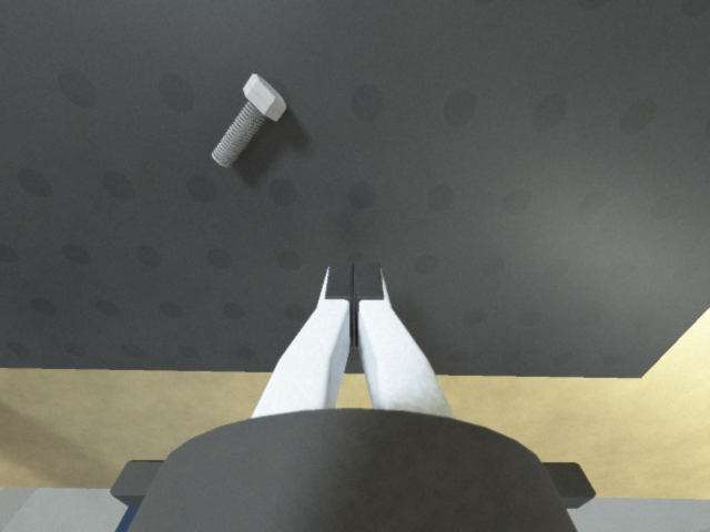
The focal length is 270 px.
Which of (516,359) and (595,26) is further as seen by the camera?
(516,359)

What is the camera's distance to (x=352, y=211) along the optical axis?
12.5cm

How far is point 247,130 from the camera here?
0.099 meters

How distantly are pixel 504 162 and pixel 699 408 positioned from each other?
0.959ft

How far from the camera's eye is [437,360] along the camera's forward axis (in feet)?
0.597

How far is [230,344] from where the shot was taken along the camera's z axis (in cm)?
17.1

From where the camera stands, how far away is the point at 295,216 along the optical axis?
12.6 cm

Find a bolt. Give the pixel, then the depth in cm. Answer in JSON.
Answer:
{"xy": [250, 119], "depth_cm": 9.7}

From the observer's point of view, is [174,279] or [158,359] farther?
[158,359]

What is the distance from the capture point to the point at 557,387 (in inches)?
7.95

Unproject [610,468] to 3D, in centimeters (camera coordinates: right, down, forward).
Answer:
(26.6, 21.0, 27.7)

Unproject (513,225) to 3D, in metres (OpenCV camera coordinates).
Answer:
(0.077, -0.020, 0.130)

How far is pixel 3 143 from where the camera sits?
0.355ft

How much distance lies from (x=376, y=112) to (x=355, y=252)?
0.063 metres

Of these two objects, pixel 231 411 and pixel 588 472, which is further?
pixel 588 472

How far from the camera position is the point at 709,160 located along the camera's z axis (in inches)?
4.52

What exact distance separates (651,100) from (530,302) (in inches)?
3.97

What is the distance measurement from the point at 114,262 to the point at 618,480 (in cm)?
50.2
